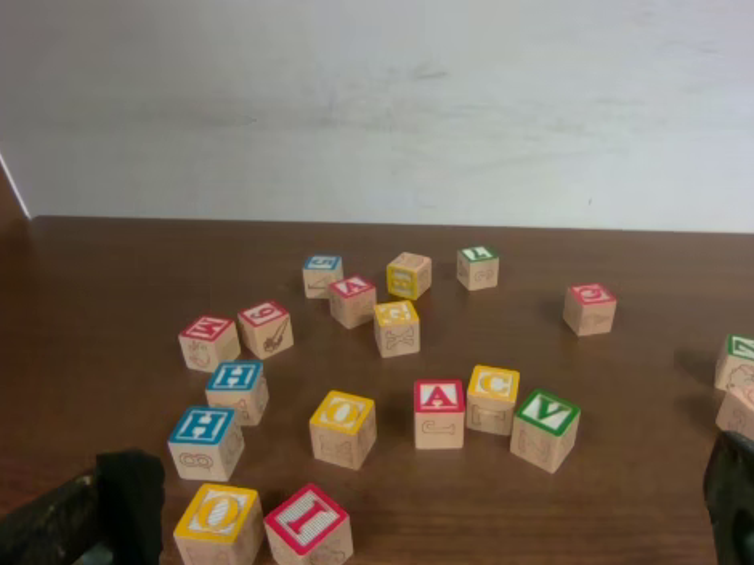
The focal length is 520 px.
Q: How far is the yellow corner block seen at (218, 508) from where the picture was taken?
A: 25.3 centimetres or so.
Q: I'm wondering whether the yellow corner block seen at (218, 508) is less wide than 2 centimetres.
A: no
